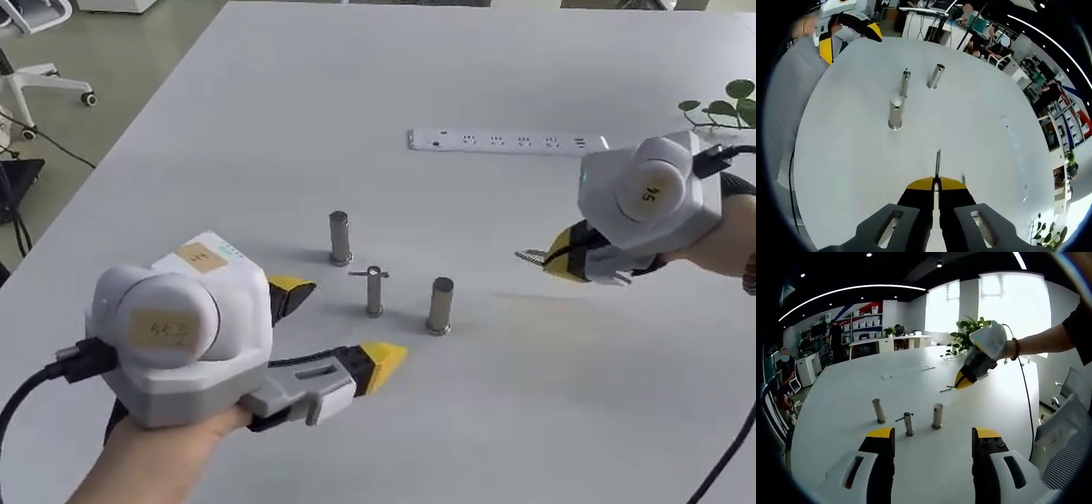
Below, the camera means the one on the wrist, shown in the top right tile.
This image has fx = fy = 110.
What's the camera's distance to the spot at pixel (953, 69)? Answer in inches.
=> 13.9 in
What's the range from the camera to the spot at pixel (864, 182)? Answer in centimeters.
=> 13.3 cm
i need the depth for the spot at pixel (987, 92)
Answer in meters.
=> 0.363 m
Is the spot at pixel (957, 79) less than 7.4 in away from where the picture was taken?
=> No
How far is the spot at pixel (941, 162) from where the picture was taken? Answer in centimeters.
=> 19.0 cm
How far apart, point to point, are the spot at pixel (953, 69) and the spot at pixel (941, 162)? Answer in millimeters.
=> 322 mm
